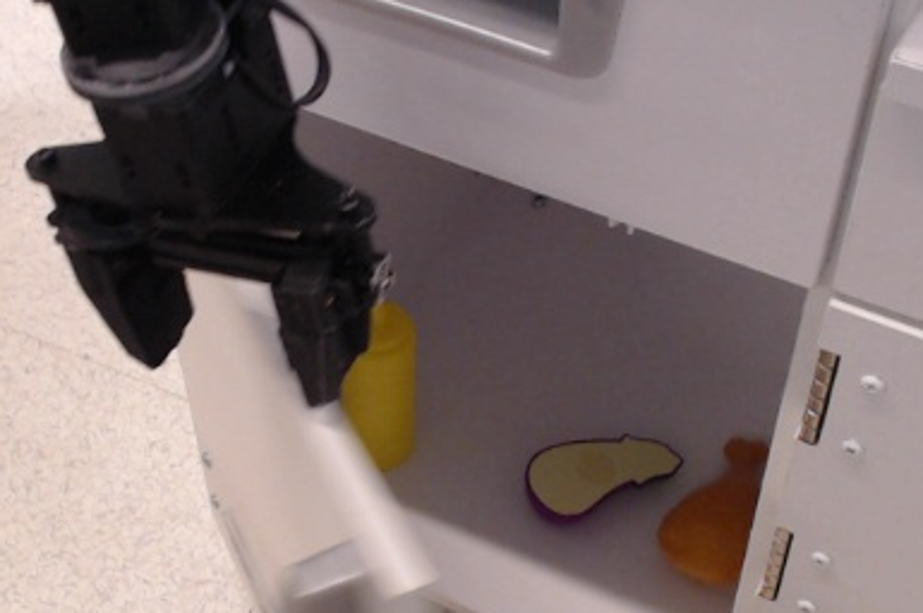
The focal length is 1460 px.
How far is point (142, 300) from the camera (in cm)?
41.4
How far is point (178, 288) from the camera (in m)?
0.431
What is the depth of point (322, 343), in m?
0.378
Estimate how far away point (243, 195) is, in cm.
37.0
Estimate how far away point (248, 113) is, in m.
0.369
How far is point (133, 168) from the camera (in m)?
0.363
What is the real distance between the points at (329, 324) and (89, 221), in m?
0.075
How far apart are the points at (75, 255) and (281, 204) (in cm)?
6.6
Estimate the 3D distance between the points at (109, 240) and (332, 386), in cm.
7.2
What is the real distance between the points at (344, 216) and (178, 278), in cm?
8.9
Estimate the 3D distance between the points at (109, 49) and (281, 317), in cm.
8.4
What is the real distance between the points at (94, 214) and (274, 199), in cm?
5.8
